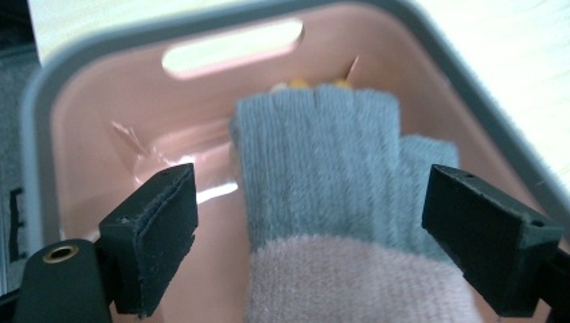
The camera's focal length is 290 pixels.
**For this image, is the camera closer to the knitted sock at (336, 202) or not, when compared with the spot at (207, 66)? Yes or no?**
yes

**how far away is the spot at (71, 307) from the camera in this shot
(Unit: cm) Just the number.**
4.7

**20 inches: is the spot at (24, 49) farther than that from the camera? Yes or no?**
yes

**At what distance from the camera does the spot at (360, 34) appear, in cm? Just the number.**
18.3

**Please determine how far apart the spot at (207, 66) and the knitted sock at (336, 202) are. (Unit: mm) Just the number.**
108

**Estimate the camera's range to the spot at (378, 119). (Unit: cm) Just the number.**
15.8

